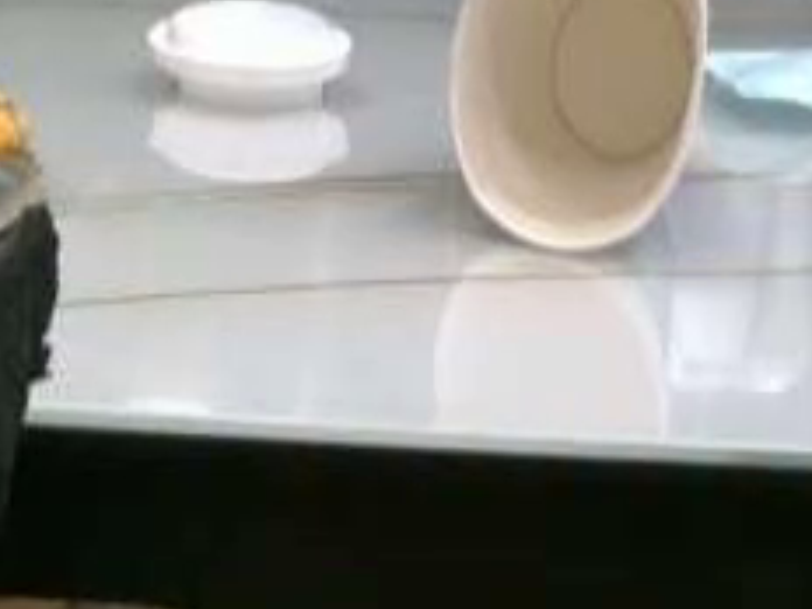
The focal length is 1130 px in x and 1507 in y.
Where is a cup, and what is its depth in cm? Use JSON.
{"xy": [579, 57], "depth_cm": 38.8}
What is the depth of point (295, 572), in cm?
28.1
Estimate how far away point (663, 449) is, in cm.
27.2
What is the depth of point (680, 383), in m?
0.30
